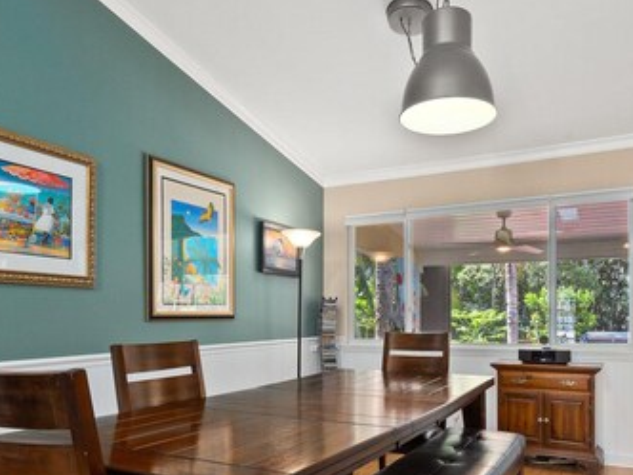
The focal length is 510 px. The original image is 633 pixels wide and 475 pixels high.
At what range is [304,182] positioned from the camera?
4.90 meters

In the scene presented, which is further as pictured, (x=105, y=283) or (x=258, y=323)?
(x=258, y=323)

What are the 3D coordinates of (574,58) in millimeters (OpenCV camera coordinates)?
(1544, -1046, 3098)

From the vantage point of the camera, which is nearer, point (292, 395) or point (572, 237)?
point (292, 395)

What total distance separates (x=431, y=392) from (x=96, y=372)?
1839 mm

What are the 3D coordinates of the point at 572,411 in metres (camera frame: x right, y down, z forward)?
(1.80, 1.22, 3.36)

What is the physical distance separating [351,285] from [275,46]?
2.33m

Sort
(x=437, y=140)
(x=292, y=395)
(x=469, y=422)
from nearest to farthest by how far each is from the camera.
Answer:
(x=292, y=395) < (x=469, y=422) < (x=437, y=140)

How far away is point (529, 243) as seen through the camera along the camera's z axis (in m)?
4.20

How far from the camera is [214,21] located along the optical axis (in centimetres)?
328

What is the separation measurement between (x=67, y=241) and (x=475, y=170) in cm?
319

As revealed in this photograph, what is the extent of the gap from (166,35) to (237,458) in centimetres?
295

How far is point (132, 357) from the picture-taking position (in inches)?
82.5

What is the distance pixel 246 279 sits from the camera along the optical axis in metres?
4.07

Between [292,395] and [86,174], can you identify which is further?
[86,174]

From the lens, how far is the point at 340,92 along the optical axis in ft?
12.3

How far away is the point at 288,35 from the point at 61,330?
212 cm

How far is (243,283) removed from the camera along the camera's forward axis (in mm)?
4022

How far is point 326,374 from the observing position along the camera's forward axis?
2.81 metres

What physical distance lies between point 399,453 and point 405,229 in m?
2.24

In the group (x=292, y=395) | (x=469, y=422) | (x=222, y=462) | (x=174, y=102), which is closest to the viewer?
(x=222, y=462)

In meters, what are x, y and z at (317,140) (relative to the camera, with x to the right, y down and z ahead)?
(0.03, -0.79, 4.48)

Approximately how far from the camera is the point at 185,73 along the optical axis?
3.66 meters
